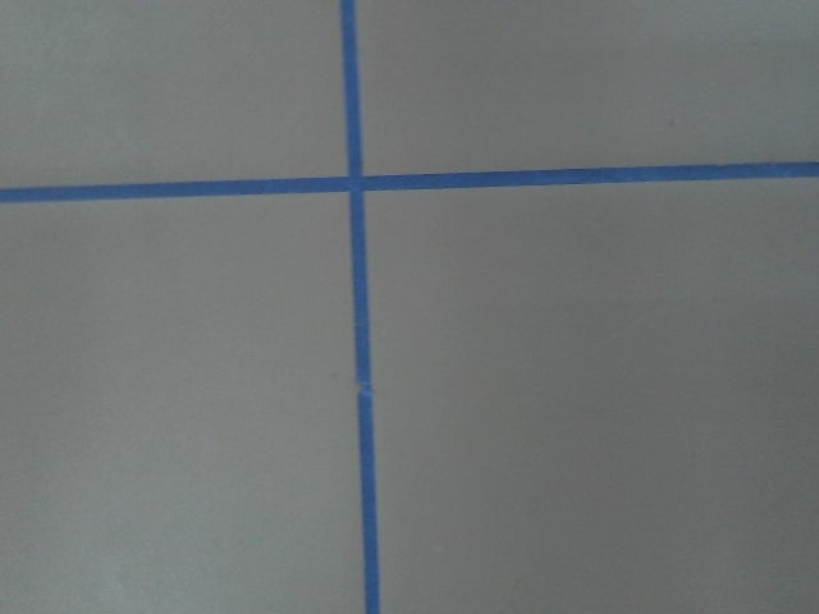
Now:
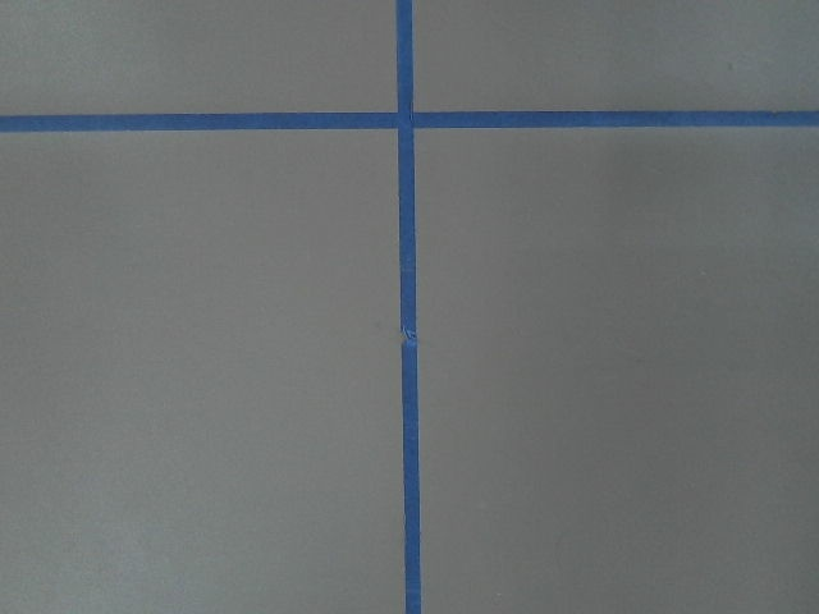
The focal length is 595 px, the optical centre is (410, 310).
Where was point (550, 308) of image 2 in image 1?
[499, 360]
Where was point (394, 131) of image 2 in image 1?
[346, 194]
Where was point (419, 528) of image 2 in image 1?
[376, 571]
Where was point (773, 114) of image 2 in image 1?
[717, 167]
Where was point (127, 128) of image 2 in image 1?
[103, 198]
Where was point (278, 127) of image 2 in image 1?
[239, 193]
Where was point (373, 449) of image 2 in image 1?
[331, 494]
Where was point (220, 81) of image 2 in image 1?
[186, 152]
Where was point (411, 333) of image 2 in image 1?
[366, 383]
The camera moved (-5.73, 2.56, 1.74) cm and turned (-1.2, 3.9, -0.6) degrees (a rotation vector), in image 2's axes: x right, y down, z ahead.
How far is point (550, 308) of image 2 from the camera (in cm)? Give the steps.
In image 1: (499, 360)
Lens distortion: small
Without the rotation = (499, 360) rotated by (1.2, -3.9, 0.6) degrees = (457, 348)
Shift in x = 457 - 550 = -93 px
Pixels from centre = 457 - 410 = 47 px
Depth = (focal length · move right - pixels from centre · move ahead) / shift = (595 · (-5.73) - 47 · 1.74) / (-93) = (-3409.35 - 81.78) / (-93) = -3491.13 / (-93) = 37.5 cm
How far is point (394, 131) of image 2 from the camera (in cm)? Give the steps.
In image 1: (346, 194)
Lens distortion: small
Without the rotation = (346, 194) rotated by (1.2, -3.9, 0.6) degrees = (306, 179)
Shift in x = 306 - 394 = -88 px
Pixels from centre = 306 - 410 = -104 px
Depth = (focal length · move right - pixels from centre · move ahead) / shift = (595 · (-5.73) - (-104) · 1.74) / (-88) = (-3409.35 - (-180.96)) / (-88) = -3228.39 / (-88) = 36.7 cm
